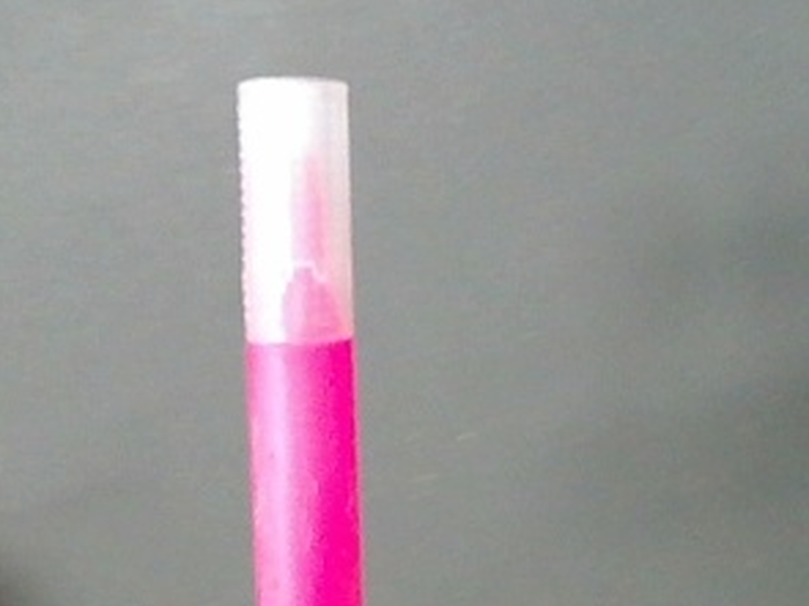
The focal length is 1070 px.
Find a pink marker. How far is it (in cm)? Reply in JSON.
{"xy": [292, 119], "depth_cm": 15.1}
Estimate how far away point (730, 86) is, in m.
0.41
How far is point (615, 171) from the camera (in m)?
0.42
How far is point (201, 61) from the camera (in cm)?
44.0
